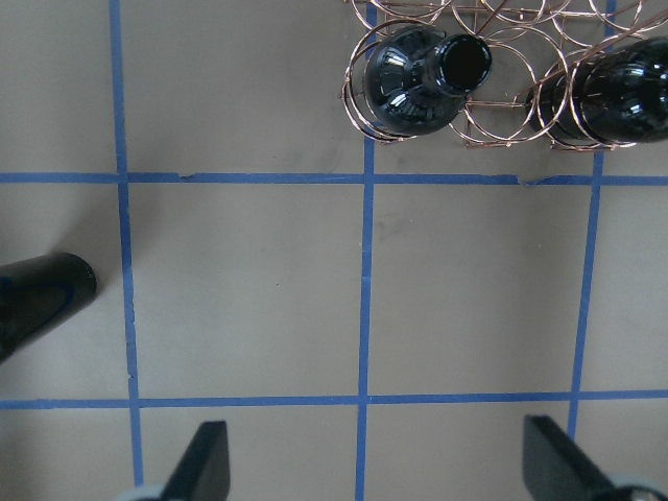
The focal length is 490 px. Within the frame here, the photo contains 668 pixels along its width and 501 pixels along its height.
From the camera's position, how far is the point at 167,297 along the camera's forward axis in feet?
1.646

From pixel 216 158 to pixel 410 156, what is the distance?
193 millimetres

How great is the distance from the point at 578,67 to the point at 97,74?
0.429 m

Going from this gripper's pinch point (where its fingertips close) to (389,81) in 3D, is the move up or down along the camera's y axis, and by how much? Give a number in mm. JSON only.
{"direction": "up", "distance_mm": 166}

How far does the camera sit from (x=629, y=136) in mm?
345

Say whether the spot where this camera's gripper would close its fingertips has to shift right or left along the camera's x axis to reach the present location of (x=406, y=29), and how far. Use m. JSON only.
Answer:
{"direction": "right", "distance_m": 0.034}

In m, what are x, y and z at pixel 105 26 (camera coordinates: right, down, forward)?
(-0.217, -0.211, 0.455)

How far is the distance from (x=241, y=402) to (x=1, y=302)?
0.842 feet

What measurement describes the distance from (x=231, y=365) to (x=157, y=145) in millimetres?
238

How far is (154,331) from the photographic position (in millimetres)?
507

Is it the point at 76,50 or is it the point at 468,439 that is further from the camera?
the point at 468,439

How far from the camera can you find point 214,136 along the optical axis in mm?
476

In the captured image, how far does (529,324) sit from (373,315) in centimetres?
17.0

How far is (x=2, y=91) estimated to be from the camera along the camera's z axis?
0.460 meters

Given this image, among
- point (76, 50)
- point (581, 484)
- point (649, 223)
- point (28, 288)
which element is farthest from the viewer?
point (649, 223)

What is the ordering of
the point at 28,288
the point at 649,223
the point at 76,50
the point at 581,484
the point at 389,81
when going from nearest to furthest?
the point at 581,484
the point at 389,81
the point at 28,288
the point at 76,50
the point at 649,223

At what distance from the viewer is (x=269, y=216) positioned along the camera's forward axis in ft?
1.614

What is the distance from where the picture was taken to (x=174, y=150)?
477 millimetres

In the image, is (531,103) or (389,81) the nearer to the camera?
(389,81)

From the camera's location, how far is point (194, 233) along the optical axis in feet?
1.613

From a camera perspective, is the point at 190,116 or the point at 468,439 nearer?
the point at 190,116

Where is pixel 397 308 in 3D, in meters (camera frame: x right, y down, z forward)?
(0.065, 0.061, 0.514)

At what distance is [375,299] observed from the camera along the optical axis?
51.2 cm

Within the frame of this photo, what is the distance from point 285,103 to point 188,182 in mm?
123

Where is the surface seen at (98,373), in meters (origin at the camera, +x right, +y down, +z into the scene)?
(-0.251, 0.129, 0.511)

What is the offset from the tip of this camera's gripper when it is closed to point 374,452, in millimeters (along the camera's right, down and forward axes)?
(31, 167, 380)

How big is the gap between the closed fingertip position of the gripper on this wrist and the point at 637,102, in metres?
0.301
